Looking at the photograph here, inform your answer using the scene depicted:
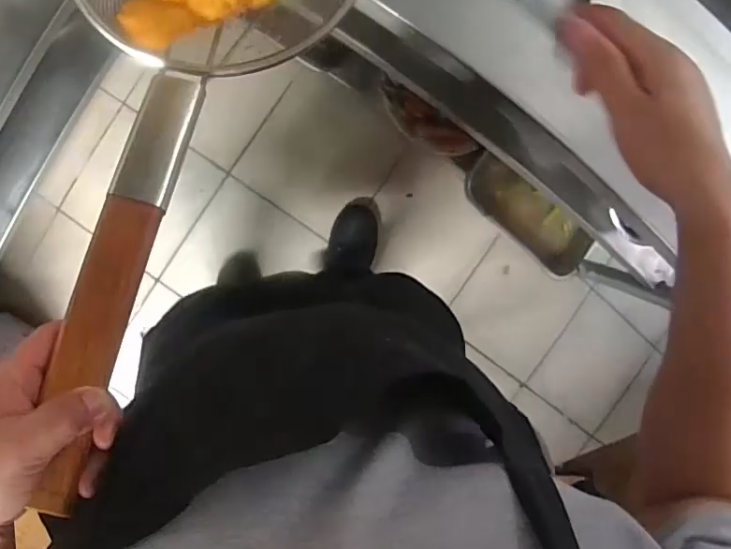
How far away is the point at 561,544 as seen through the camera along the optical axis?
21.0 centimetres

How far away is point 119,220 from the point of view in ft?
1.053

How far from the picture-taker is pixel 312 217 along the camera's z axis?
129.4 centimetres

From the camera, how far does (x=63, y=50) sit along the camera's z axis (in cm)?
102.7

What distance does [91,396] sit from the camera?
282 millimetres

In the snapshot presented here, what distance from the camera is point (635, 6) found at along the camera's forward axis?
1.462 ft

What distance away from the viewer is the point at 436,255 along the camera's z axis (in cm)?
134.7

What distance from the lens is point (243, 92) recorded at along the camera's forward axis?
47.88 inches
